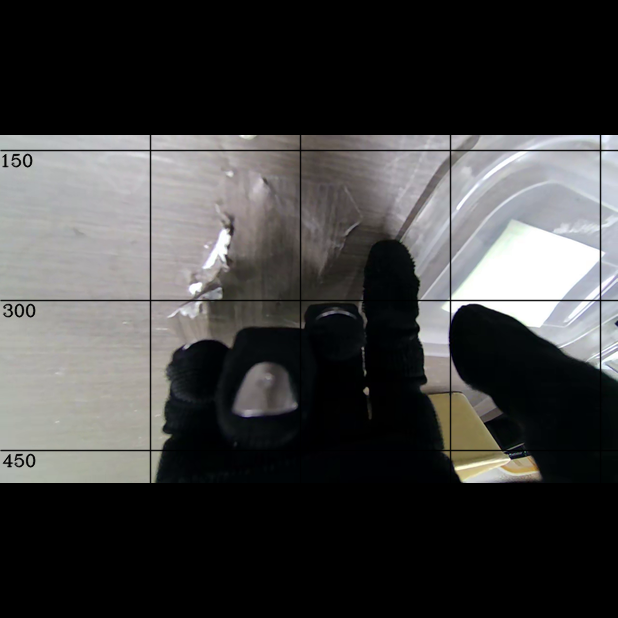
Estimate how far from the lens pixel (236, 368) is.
0.056m, roughly.
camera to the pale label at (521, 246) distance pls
About 0.117m.
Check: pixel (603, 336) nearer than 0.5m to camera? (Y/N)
Y
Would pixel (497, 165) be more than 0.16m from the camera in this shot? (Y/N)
N
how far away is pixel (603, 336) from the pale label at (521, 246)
0.180m or so.
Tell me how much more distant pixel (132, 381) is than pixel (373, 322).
It's 0.049m farther away.
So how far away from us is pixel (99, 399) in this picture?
About 0.139m from the camera.
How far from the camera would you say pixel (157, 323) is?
Estimated at 0.107m.
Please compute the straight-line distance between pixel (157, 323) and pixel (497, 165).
Just about 0.137m.
